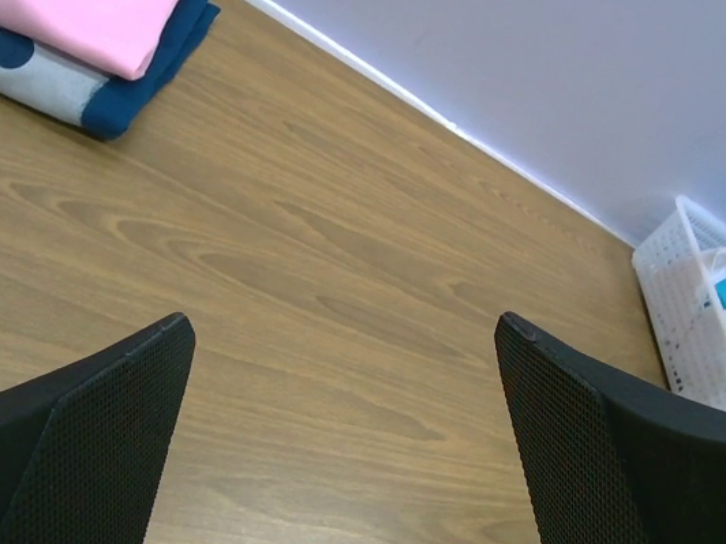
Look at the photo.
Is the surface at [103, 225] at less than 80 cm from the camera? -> yes
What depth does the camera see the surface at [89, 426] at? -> Looks like 9.5 cm.
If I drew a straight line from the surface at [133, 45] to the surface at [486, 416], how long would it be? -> Estimated: 39.6 cm.
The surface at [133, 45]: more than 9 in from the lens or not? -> yes
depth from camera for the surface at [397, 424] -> About 40.8 cm from the camera.
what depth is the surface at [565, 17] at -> I'd say 55.9 cm.
